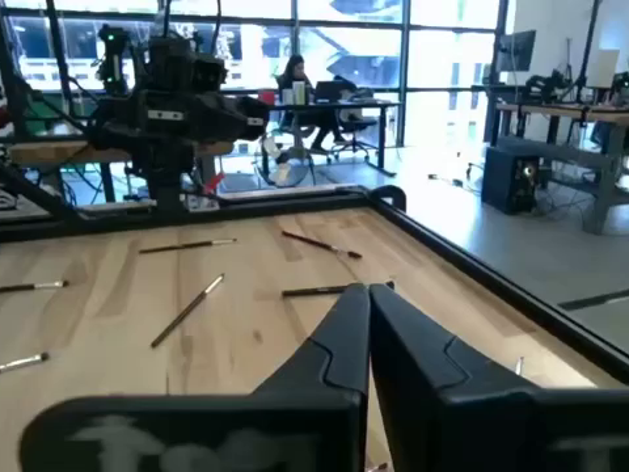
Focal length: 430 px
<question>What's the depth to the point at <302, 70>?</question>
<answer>~4.0 metres</answer>
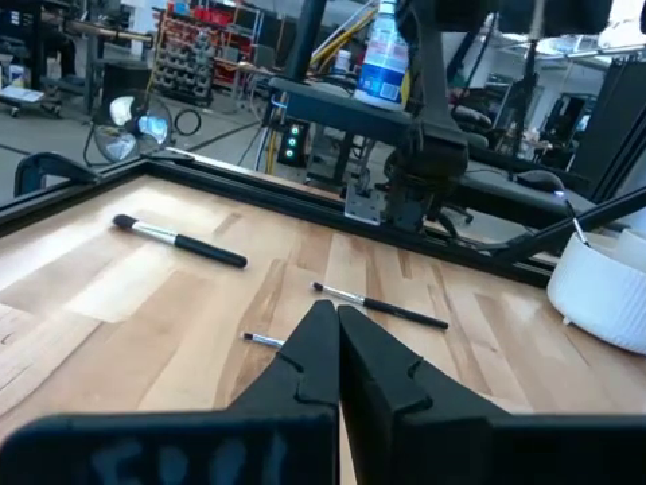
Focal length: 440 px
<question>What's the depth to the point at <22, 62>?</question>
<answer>~3.5 metres</answer>
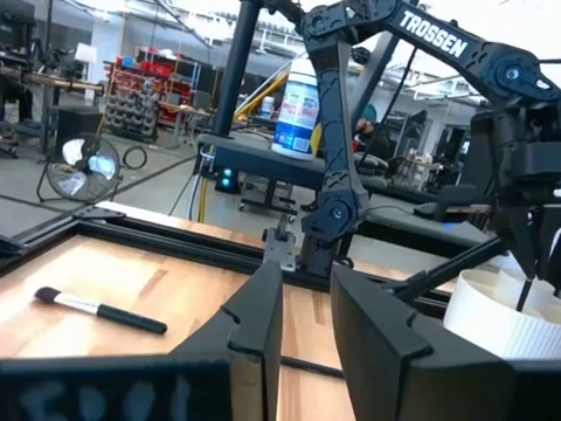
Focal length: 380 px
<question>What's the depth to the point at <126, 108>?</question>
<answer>~4.6 metres</answer>
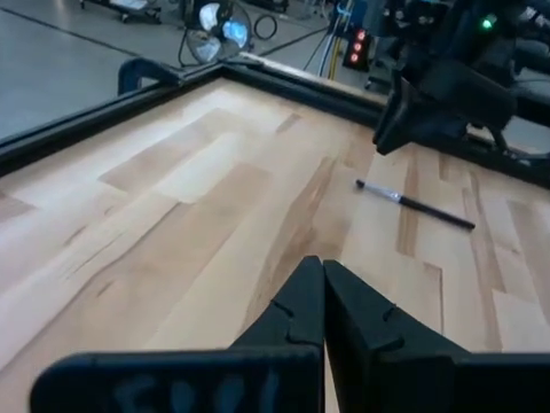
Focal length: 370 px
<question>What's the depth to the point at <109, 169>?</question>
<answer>~0.3 metres</answer>
